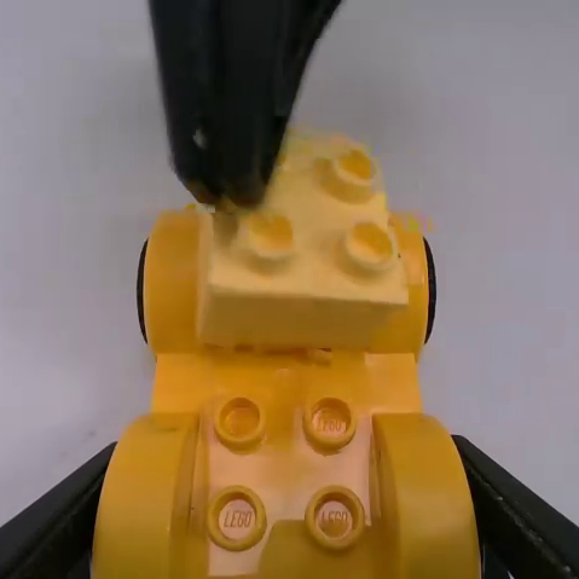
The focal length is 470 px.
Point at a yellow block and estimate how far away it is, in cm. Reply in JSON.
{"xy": [308, 316], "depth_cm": 7.8}
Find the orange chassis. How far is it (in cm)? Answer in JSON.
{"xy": [287, 368], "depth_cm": 9.2}
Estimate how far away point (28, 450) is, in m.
0.10
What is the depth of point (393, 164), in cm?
14.7
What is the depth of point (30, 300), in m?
0.12
